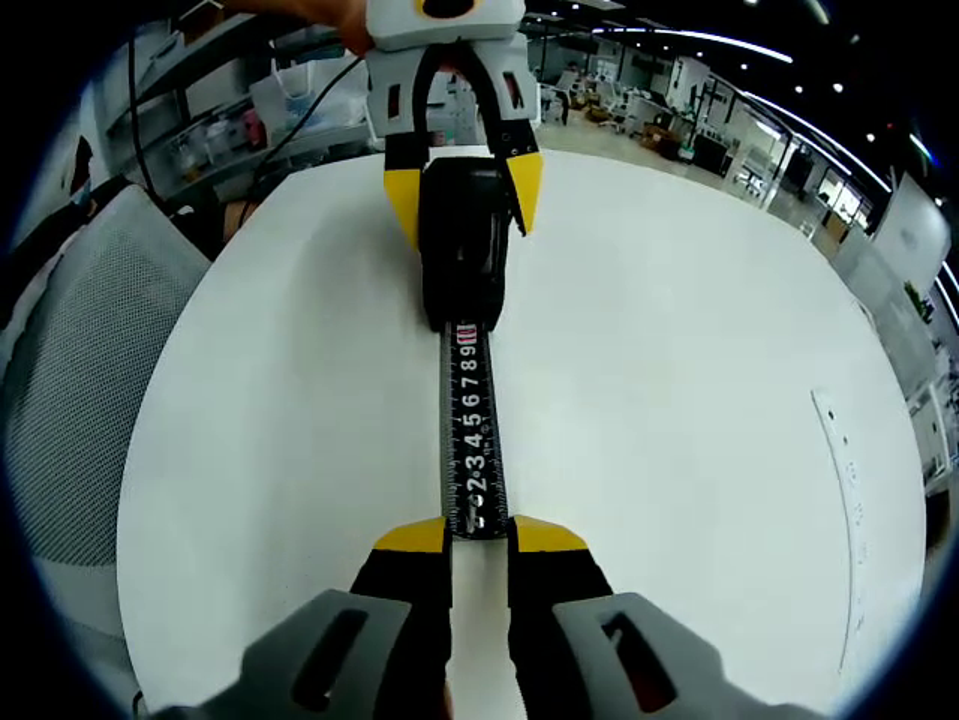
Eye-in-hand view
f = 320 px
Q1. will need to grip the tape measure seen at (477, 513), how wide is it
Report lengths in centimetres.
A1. 2.5 cm

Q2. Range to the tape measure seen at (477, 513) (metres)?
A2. 0.118 m

